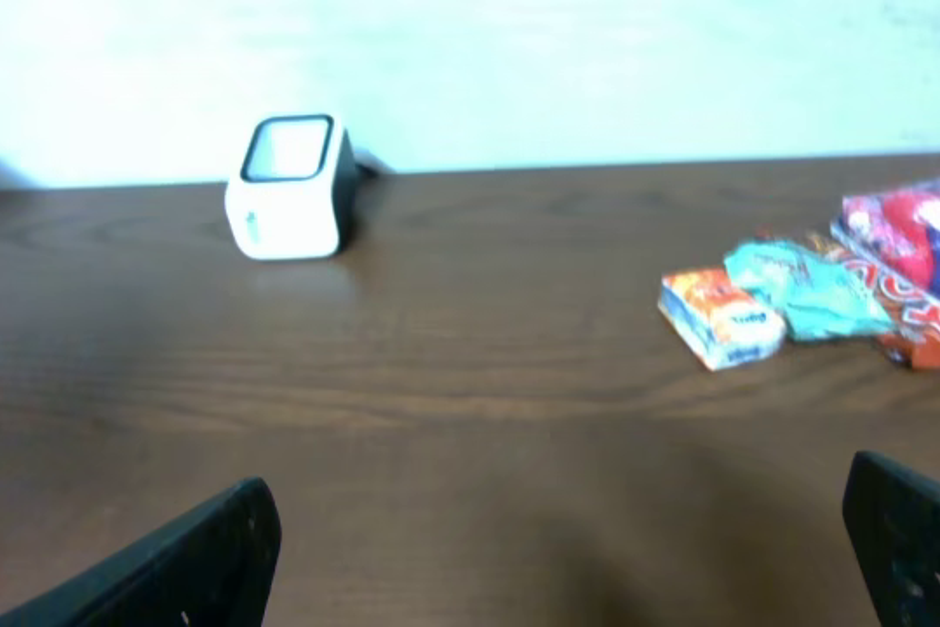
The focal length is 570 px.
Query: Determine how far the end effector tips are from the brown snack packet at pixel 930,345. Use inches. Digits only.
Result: 13.3
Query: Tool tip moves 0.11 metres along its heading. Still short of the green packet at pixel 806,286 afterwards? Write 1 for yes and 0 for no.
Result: 1
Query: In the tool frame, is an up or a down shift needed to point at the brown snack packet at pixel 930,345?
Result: down
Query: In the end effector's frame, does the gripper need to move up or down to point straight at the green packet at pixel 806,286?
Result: down
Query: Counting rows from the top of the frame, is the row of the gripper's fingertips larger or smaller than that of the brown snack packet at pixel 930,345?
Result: larger
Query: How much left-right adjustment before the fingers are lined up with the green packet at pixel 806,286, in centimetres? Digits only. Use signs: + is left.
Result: -16.6
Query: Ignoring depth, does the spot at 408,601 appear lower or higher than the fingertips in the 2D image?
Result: lower
